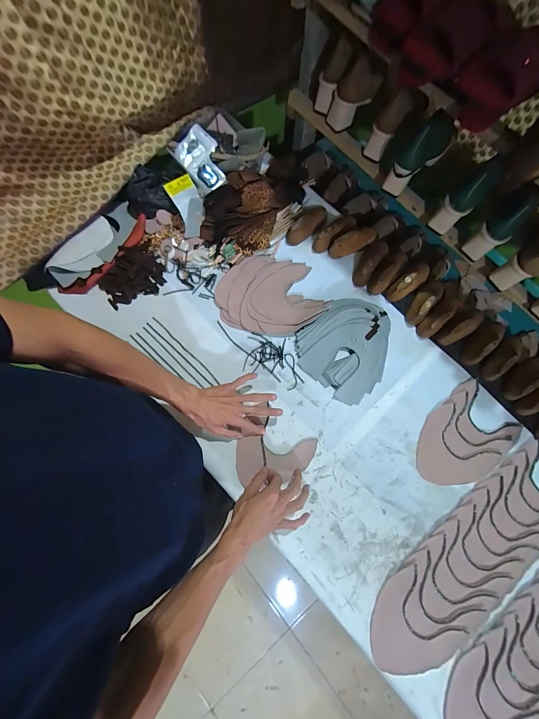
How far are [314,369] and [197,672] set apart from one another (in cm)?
141.0

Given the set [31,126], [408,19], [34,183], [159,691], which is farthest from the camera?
[34,183]

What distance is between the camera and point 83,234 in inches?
26.87

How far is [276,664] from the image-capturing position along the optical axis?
114.6 centimetres

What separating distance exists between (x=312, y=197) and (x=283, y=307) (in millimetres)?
332

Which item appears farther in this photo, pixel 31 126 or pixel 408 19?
pixel 31 126

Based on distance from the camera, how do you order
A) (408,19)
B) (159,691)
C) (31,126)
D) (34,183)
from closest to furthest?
1. (159,691)
2. (408,19)
3. (31,126)
4. (34,183)

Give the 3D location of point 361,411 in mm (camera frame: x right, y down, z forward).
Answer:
(210, 118, 639)

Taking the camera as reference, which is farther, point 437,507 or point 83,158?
point 83,158

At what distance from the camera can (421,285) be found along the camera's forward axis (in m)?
0.704

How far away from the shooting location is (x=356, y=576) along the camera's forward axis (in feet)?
1.824

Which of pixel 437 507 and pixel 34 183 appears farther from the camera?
pixel 34 183

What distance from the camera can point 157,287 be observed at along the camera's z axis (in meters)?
0.691

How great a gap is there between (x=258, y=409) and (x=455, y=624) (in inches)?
21.86

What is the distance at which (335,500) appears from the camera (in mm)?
590

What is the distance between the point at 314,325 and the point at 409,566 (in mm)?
526

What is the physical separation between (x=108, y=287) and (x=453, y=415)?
2.823ft

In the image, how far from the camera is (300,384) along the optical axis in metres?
0.648

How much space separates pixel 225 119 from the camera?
76.5 centimetres

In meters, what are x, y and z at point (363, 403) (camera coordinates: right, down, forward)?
(0.214, 0.101, 0.643)

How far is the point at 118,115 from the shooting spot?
62.6 centimetres

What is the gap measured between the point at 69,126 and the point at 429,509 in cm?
109.6

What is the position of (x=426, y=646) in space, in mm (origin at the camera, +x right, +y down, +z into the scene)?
(296, 541, 530)
